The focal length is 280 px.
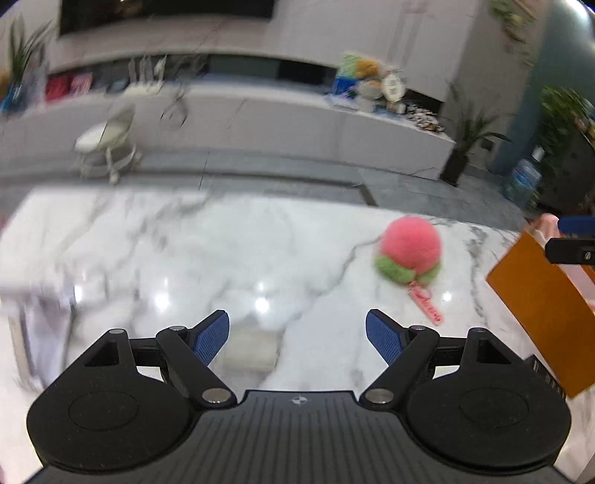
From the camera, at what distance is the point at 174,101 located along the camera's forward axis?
3.575 ft

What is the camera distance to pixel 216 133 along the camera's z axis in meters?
1.260

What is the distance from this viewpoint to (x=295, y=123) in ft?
4.237

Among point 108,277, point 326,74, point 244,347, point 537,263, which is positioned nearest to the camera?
point 244,347

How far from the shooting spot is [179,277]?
0.295 m

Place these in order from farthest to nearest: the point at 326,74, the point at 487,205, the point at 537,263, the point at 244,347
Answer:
1. the point at 487,205
2. the point at 326,74
3. the point at 537,263
4. the point at 244,347

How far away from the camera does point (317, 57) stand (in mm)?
1259

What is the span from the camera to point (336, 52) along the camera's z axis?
4.082 feet

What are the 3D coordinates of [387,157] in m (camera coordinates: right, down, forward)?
(0.515, -0.539, 1.500)

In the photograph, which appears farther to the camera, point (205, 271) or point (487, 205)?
point (487, 205)

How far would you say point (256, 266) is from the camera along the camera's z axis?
1.087 feet

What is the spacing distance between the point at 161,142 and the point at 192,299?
4.170ft

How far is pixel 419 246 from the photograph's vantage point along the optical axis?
0.327 m

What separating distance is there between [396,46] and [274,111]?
86.1cm

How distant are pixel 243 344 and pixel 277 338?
3.8cm

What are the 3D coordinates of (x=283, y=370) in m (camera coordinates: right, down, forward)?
(-0.015, 0.114, 0.247)

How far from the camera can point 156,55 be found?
3.546 ft

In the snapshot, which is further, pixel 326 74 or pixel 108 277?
pixel 326 74

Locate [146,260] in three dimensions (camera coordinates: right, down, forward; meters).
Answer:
(-0.184, 0.012, 0.300)

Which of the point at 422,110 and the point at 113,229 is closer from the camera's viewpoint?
the point at 113,229

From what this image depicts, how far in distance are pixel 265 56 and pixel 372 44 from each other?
2.012 feet

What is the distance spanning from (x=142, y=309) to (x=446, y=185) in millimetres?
1903

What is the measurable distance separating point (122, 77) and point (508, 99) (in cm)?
266.7
